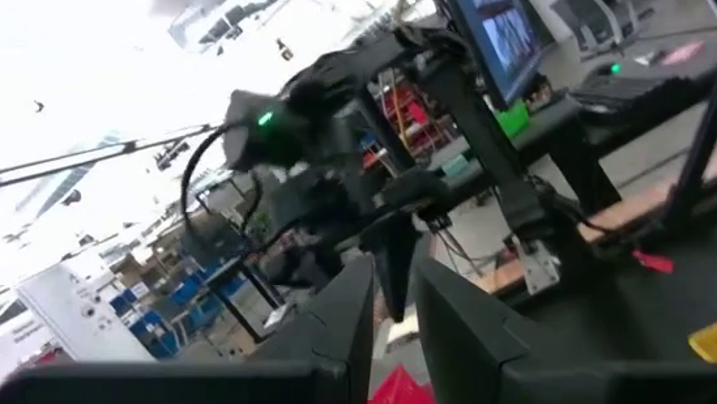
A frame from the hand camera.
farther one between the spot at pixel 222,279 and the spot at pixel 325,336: the spot at pixel 222,279
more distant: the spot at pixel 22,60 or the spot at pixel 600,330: the spot at pixel 22,60
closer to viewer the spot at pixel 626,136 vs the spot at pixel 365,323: the spot at pixel 365,323
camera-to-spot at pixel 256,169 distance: 15.0 inches
